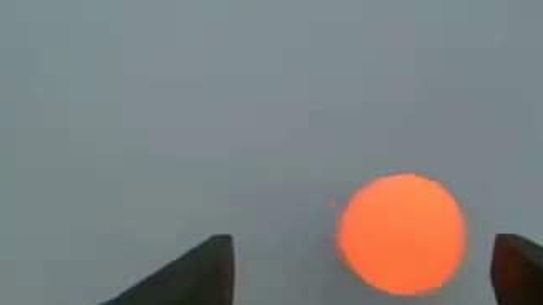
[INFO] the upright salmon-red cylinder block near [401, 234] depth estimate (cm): 12.9
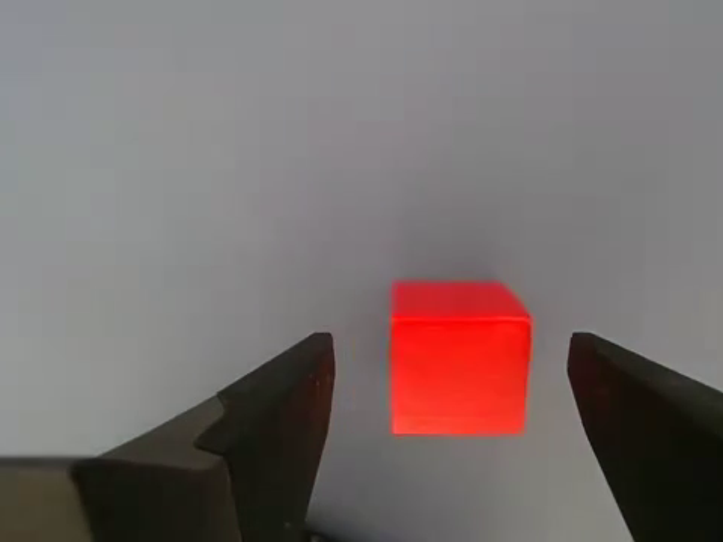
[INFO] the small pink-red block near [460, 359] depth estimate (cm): 10.4
